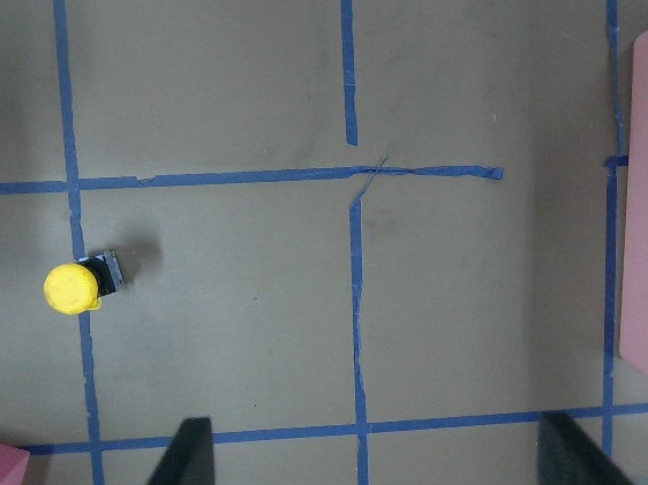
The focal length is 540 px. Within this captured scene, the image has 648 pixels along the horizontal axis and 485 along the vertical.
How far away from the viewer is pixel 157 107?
46.0cm

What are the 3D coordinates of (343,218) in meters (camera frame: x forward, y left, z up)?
(0.478, -0.017, 0.022)

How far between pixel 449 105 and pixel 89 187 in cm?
32.2

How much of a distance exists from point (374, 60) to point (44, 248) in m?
0.33

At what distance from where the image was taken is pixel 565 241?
0.49 m

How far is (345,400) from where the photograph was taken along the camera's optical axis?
49.7 cm

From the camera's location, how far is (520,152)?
47.9 cm

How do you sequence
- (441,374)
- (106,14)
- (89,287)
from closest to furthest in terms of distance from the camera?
(89,287) → (106,14) → (441,374)

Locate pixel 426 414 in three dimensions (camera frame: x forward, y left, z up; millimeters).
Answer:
(502, -95, -161)

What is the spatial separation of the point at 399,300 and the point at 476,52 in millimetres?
231

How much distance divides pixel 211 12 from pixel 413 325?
32.7 centimetres

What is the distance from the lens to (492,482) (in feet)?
1.68

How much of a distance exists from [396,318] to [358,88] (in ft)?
0.69

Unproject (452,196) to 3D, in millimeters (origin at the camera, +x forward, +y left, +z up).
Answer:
(480, -116, 42)

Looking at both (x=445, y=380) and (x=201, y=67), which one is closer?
(x=201, y=67)

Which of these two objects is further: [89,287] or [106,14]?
[106,14]

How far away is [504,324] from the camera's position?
49.5cm

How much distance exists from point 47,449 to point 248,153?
1.063ft

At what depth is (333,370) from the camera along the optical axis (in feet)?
1.62

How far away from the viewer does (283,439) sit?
49.8 centimetres

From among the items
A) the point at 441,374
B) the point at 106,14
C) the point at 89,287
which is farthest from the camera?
the point at 441,374

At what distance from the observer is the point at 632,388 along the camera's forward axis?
1.667 ft
